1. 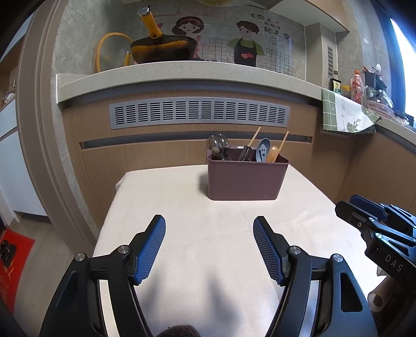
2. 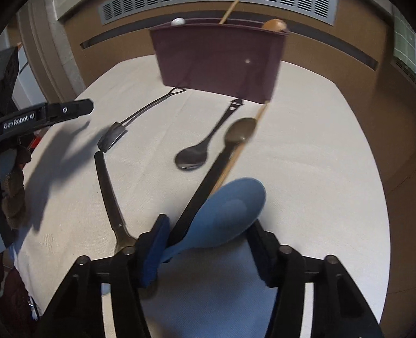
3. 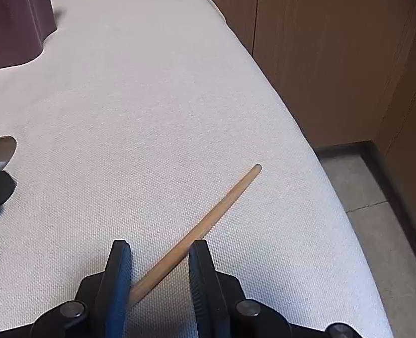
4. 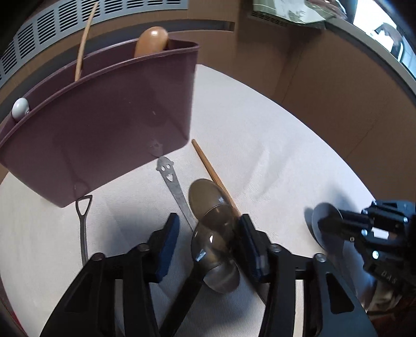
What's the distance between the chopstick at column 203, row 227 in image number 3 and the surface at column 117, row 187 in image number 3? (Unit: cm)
~5 cm
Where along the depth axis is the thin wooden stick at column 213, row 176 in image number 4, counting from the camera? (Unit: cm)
~15 cm
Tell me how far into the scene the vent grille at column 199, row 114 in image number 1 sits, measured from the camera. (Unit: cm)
~45 cm
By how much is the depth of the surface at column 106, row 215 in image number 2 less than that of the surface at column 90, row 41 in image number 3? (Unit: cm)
12 cm
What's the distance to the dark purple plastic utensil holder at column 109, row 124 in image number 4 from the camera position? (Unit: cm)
~9 cm
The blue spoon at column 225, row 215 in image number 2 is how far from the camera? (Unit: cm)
~11 cm
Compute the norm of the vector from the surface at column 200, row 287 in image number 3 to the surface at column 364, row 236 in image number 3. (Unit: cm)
~76 cm
